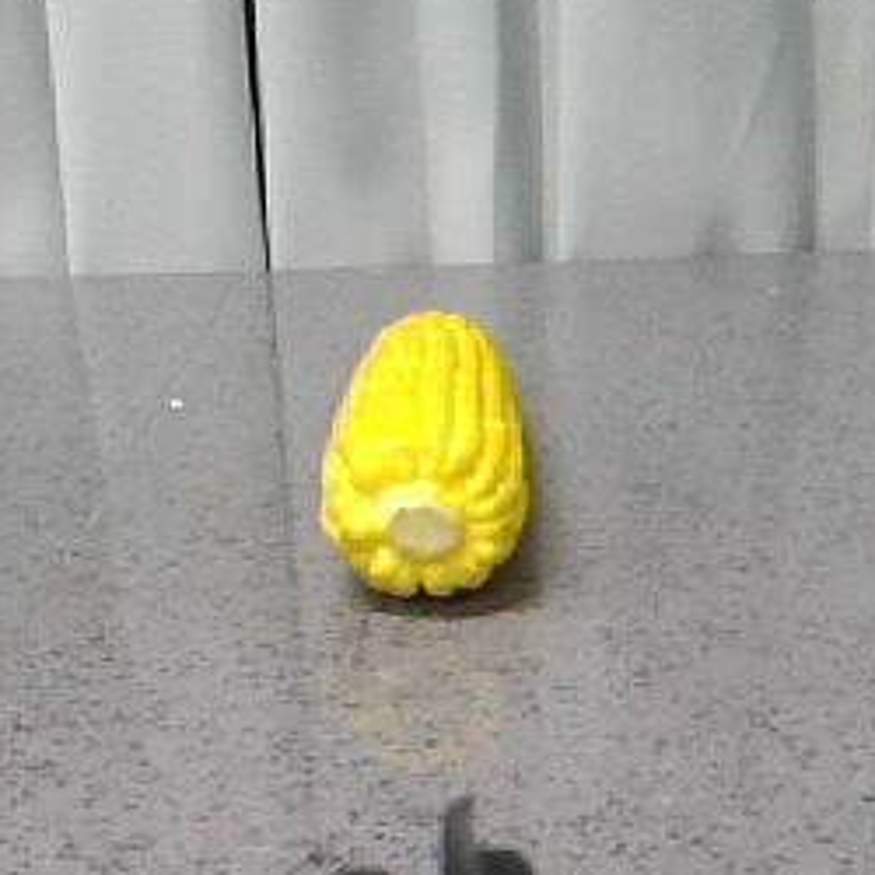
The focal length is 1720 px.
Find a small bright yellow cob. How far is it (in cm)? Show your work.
Pixel: (428, 495)
Edge pixels: (327, 455), (523, 455)
Apparent size = 523 - 327 = 196 px
Physical size ≈ 4.9 cm
Depth = focal length · physical size / apparent size = 1720 · 4.9 / 196 = 43.0 cm
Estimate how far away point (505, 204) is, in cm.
76.2
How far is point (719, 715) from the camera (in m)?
0.364
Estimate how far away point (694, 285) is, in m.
0.715
